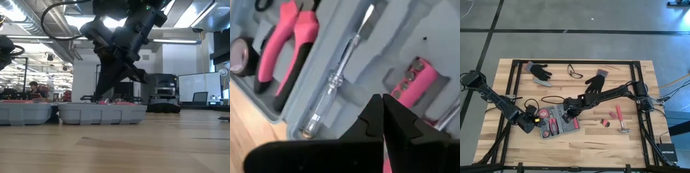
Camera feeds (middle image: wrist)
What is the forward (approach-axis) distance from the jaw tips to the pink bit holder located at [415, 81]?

2.9 centimetres.

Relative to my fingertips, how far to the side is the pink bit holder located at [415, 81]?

2.5 centimetres right.

